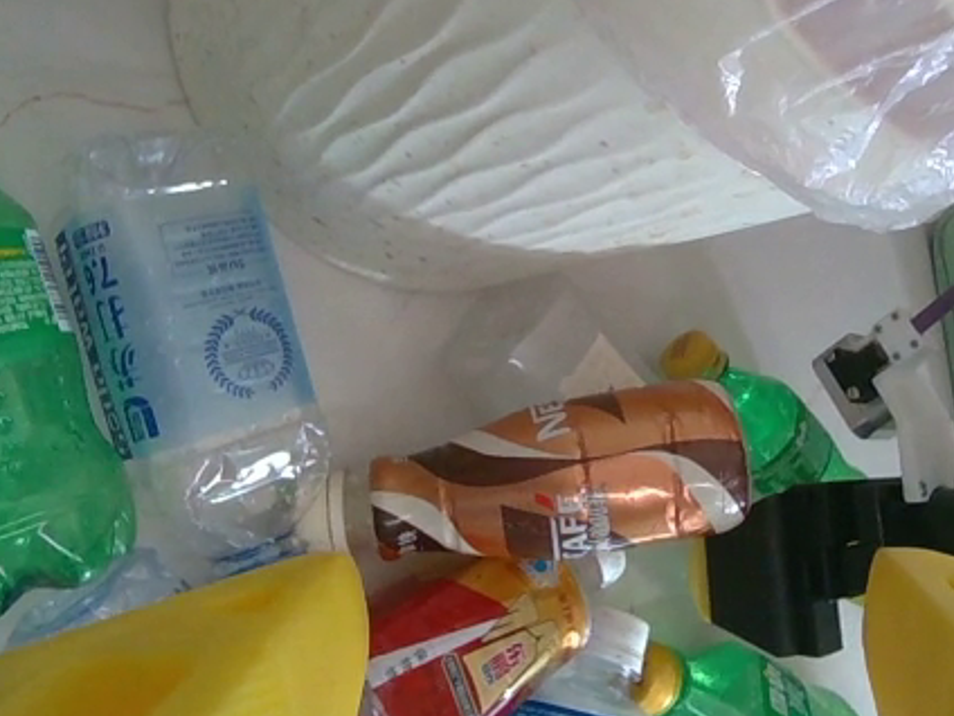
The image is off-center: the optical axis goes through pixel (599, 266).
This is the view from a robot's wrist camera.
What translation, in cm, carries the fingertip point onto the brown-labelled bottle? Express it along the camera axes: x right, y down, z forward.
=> (-1.3, 4.5, 21.6)
